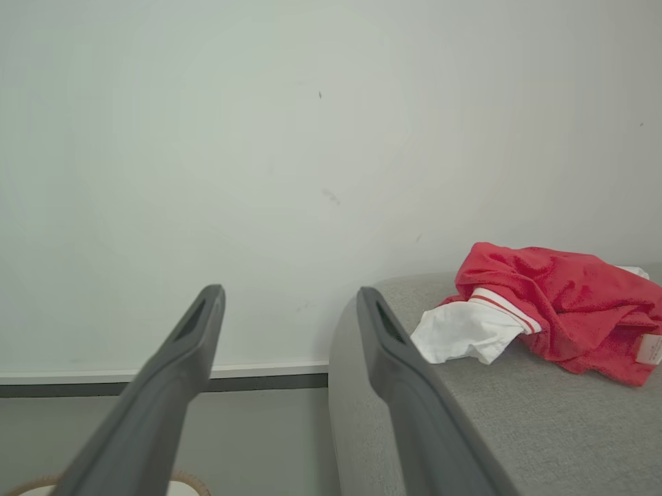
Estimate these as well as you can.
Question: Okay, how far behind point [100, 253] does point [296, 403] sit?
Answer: 123 millimetres

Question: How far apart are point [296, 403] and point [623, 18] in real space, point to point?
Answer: 881 millimetres

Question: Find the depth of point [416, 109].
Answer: 569 millimetres

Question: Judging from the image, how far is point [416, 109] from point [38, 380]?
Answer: 949 millimetres

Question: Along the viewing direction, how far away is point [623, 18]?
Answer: 555 millimetres

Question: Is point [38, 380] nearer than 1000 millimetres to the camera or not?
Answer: yes

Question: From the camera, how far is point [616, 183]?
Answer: 655 millimetres

